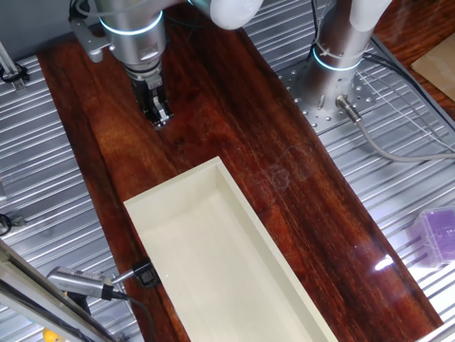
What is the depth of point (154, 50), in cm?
73.6
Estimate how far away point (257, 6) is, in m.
0.655
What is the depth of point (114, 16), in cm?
65.5
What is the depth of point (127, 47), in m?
0.710
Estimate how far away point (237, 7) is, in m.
0.624
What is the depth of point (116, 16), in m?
0.653
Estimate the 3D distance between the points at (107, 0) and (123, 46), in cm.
9.0
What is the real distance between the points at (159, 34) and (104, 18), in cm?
9.3
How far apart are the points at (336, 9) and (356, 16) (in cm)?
5.6
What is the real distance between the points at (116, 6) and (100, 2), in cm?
2.8
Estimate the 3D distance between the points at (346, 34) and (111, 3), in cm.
56.2
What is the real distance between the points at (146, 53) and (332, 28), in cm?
47.6
